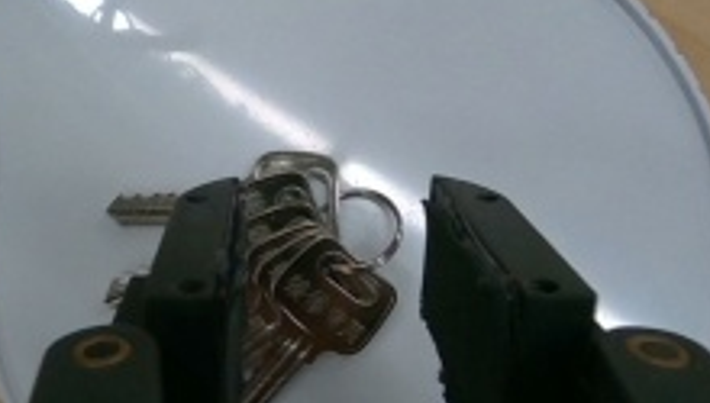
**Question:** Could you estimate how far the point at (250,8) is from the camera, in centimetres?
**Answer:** 16.6 centimetres

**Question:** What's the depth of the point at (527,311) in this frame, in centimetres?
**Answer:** 7.5 centimetres

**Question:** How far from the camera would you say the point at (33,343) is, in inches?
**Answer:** 5.9 inches

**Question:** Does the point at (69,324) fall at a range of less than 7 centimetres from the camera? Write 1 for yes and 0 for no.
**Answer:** 0

